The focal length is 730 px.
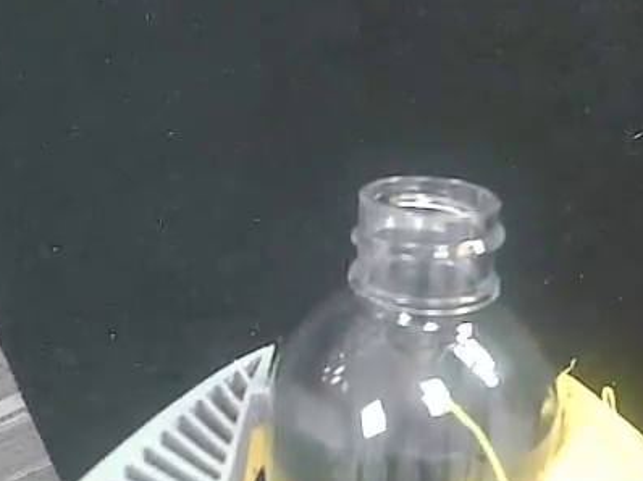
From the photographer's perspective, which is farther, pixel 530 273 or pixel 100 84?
pixel 100 84

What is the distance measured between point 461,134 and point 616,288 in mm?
69

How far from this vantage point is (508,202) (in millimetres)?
232

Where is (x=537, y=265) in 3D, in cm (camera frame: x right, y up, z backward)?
(6.8, -0.8, -22.9)

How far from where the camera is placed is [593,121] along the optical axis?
0.750 feet

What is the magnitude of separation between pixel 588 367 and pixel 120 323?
15.6 centimetres

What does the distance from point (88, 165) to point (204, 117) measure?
0.045 m

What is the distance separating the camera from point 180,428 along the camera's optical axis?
0.357ft

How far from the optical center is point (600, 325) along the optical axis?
223mm

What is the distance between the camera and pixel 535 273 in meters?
0.228

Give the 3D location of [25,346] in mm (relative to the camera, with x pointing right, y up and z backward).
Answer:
(-102, -37, -262)

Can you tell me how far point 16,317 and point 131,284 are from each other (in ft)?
0.141

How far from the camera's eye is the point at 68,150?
0.268 metres

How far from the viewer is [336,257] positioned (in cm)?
24.2

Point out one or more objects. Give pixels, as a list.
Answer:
- clear bottle (412, 418)

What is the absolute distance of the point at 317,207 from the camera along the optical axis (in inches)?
9.65
